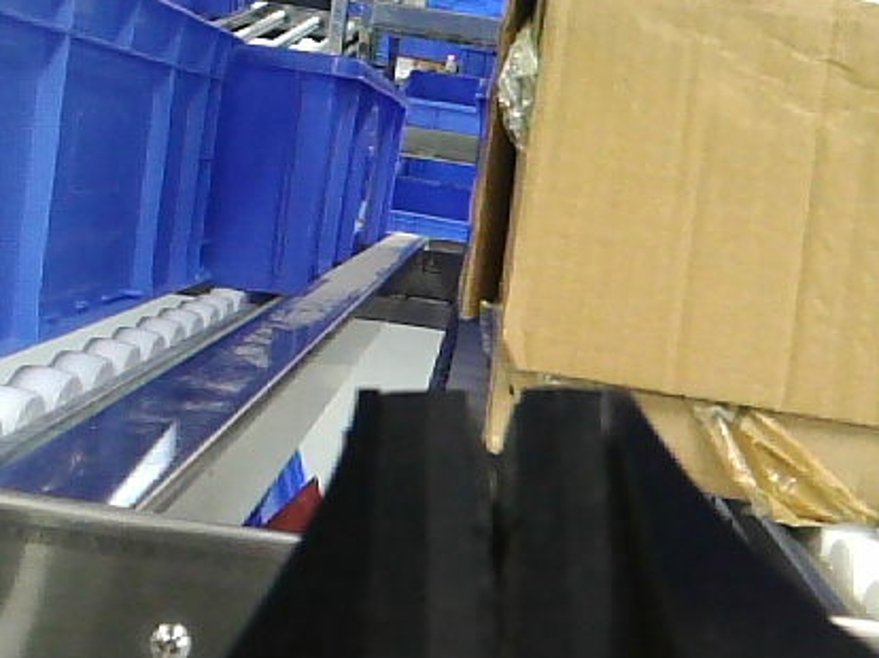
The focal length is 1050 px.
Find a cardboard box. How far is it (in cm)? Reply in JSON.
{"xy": [867, 223], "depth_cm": 43.6}
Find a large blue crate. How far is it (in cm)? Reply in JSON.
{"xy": [13, 102], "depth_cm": 44.7}
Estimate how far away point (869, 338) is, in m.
0.433
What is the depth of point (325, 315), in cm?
59.4
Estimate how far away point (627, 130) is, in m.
0.449
